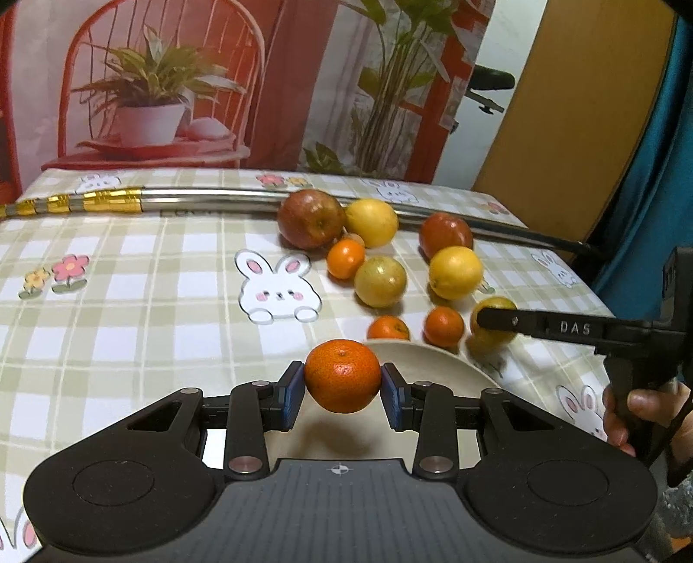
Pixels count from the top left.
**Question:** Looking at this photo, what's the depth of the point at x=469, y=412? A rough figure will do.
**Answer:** 91 mm

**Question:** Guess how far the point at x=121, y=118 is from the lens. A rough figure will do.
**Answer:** 489 mm

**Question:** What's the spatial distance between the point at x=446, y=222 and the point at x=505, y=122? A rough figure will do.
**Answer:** 579 mm

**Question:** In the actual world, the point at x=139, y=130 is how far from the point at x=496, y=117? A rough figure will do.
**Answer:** 1142 mm

